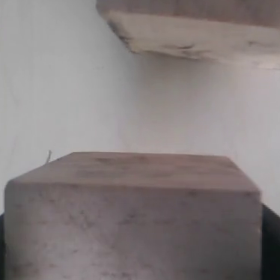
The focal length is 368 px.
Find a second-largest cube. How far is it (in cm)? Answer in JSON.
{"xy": [130, 235], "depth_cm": 8.0}
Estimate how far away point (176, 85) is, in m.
0.19
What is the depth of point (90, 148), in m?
0.20
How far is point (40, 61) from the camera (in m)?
0.20
